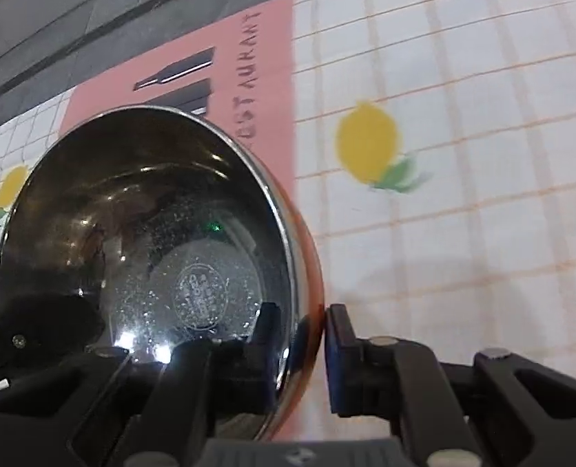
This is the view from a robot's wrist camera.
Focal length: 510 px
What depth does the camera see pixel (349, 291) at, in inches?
12.9 inches

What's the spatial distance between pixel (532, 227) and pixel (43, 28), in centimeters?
191.6 centimeters

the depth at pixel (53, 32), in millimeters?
1626 millimeters

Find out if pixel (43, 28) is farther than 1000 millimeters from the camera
yes

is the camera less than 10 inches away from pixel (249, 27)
no

